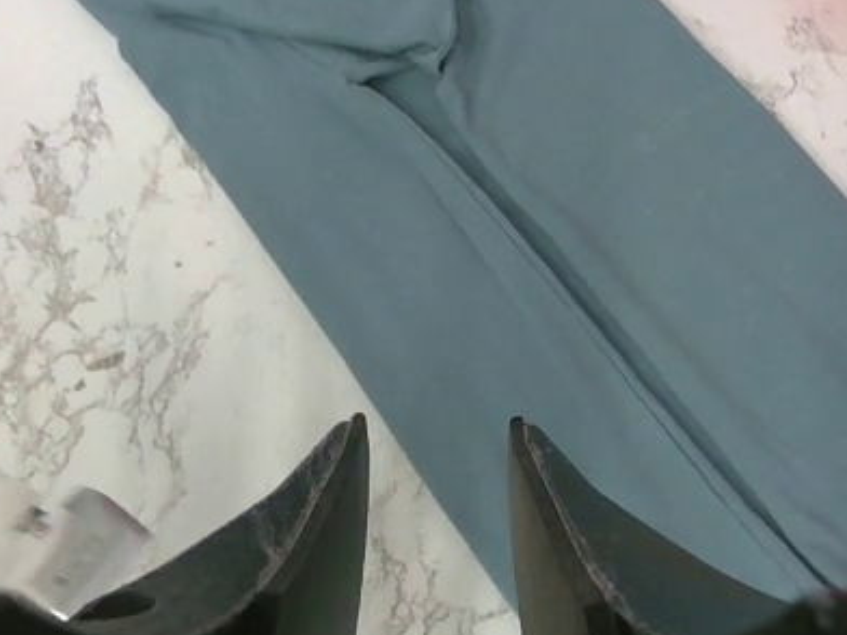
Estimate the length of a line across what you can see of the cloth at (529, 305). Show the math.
Physical size ≈ 25.3 cm
Endpoints: (394, 433), (751, 97)
Size in the image = √((751 − 394)² + (433 − 97)²) = 490 px
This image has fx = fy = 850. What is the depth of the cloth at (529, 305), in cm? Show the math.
Depth = focal length × physical size ÷ size in the image = 850 × 25.3 ÷ 490 = 43.9 cm
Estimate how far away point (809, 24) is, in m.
0.432
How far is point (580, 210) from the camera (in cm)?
44.4
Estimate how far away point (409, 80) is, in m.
0.472
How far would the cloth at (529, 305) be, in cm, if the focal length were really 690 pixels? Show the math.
Depth = focal length × physical size ÷ size in the image = 690 × 25.3 ÷ 490 = 35.6 cm
